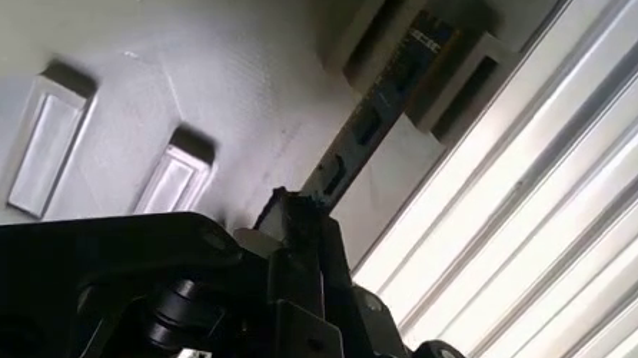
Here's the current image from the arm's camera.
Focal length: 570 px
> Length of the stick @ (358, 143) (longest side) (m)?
0.056 m.
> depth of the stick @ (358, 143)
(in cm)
15.4 cm.
